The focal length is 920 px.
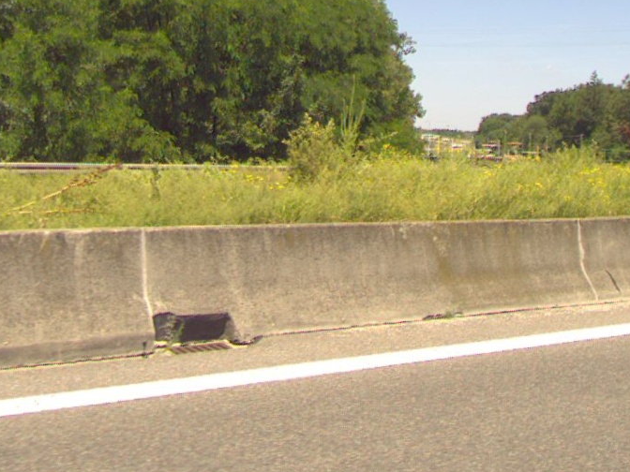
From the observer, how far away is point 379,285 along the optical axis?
8.50m

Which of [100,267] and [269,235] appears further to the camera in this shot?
[269,235]

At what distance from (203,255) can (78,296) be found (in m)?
1.10

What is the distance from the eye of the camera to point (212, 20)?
123 feet

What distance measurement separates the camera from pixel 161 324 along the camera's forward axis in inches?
282

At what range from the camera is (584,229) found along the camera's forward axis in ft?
33.6

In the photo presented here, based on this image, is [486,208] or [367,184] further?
[486,208]

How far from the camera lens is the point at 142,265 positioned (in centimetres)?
711

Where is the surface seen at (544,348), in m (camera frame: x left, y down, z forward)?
(-1.76, 0.83, 7.69)

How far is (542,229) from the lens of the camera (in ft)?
32.5

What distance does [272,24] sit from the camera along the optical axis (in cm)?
3891

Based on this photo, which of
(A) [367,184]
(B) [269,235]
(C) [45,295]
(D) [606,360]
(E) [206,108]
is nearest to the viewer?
(C) [45,295]

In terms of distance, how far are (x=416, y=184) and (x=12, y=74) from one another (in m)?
24.6

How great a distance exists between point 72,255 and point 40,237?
0.29m

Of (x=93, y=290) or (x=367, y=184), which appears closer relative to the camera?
(x=93, y=290)

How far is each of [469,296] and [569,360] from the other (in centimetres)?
199

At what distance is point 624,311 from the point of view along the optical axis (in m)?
9.45

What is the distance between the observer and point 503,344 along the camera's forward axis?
769 cm

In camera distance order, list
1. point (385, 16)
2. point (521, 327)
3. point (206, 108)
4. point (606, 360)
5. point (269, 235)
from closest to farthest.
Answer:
1. point (606, 360)
2. point (269, 235)
3. point (521, 327)
4. point (206, 108)
5. point (385, 16)

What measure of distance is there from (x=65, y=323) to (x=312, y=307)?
2.23m

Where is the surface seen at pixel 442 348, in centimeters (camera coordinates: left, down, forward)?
(-95, 82, 742)

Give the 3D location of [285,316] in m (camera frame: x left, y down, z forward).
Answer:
(0.26, 0.63, 7.75)

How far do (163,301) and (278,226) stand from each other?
4.12 feet
